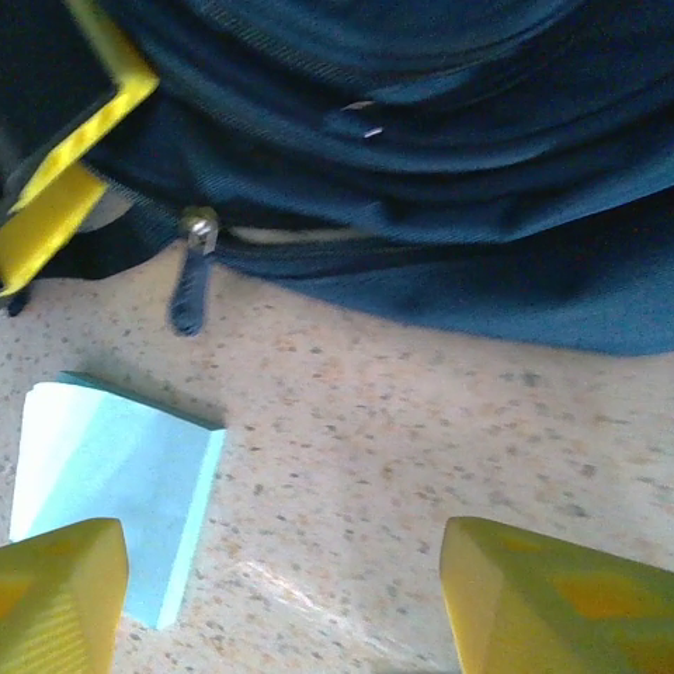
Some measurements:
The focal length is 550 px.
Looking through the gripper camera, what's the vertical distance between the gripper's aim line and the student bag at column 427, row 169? Target offset 5.1 centimetres up.
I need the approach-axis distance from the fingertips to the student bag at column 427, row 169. About 7.3 centimetres along the axis.
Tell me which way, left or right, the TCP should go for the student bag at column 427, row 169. Right for the student bag at column 427, row 169.
